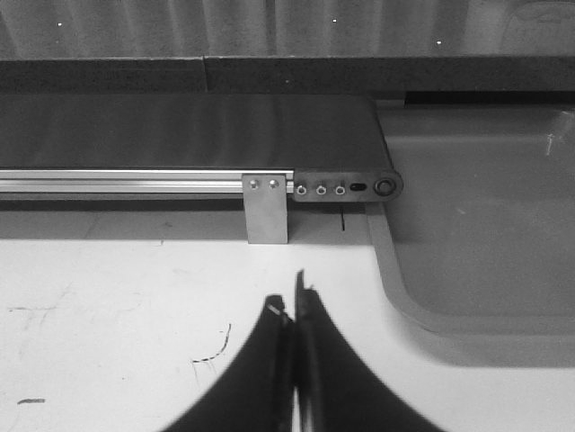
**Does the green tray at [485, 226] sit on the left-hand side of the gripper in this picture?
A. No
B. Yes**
A

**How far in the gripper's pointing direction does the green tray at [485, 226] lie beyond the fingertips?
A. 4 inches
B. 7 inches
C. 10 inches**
C

